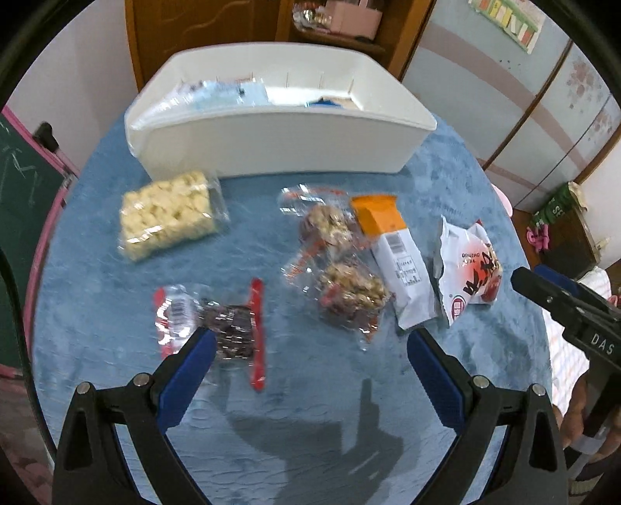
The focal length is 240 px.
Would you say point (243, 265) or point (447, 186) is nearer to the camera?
point (243, 265)

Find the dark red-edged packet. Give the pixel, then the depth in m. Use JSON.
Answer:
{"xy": [229, 326], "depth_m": 0.157}

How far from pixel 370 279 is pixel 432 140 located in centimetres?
32.5

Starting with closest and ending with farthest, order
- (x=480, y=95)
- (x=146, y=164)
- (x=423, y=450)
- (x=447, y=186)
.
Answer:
(x=423, y=450) → (x=146, y=164) → (x=447, y=186) → (x=480, y=95)

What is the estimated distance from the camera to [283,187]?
0.764 feet

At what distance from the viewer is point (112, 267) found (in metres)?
0.168

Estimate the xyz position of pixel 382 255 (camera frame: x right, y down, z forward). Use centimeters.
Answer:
(6.7, -0.7, 20.8)

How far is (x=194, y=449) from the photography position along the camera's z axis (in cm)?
12.3

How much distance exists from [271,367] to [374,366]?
0.081 m

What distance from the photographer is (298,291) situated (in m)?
0.190

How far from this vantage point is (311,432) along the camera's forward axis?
14.5 centimetres

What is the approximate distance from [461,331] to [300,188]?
21.9 centimetres

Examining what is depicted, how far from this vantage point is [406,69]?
576 millimetres

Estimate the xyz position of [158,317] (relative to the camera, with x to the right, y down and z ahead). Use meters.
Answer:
(-0.120, 0.043, 0.161)

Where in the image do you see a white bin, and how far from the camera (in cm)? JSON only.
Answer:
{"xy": [280, 144], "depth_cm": 20.8}

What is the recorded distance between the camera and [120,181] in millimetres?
207

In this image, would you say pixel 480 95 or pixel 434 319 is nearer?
pixel 434 319

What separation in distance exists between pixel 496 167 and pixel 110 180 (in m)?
1.666

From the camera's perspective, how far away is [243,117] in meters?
0.169
